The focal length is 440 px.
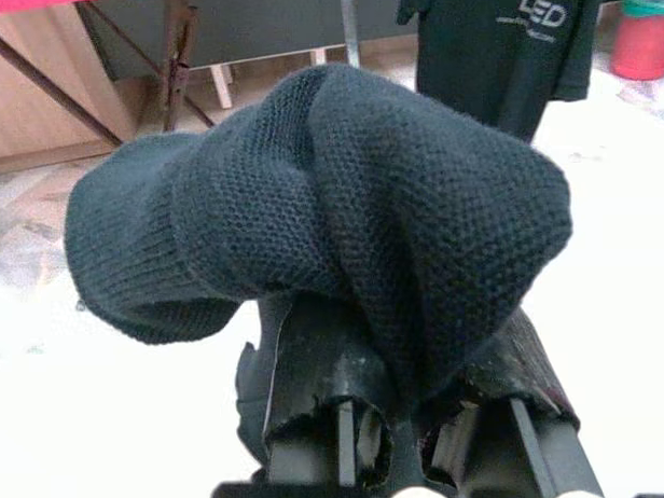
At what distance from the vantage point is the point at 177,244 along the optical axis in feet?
0.21

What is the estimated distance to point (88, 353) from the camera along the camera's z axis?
36.60 inches

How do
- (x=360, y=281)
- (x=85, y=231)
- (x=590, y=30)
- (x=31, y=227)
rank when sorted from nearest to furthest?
(x=360, y=281) < (x=85, y=231) < (x=590, y=30) < (x=31, y=227)

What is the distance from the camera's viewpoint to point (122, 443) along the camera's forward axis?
0.79 m

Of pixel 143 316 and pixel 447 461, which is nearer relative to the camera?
pixel 447 461

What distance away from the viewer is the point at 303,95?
0.07 meters

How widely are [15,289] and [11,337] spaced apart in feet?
0.53

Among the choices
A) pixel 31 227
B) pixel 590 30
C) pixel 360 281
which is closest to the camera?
pixel 360 281

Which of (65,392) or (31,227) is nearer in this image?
(65,392)

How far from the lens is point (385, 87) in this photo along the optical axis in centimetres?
6.5

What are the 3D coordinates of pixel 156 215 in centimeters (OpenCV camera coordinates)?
(-2.9, -0.6, 7.0)

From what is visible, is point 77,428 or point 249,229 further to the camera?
point 77,428

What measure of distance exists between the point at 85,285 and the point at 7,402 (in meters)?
1.02

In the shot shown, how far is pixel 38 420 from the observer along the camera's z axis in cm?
82.8

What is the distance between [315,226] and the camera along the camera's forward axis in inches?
2.27

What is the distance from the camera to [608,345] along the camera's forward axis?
0.89 m

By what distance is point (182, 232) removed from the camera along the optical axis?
62 mm

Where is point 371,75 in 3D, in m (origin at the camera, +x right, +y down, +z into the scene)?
(0.006, -0.028, 0.069)

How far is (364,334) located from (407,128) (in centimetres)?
2.7

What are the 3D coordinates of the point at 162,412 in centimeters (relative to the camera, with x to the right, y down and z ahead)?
(-32.8, 31.4, 82.8)

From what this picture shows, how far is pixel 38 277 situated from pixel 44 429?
0.44m

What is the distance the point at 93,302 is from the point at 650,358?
104.9cm
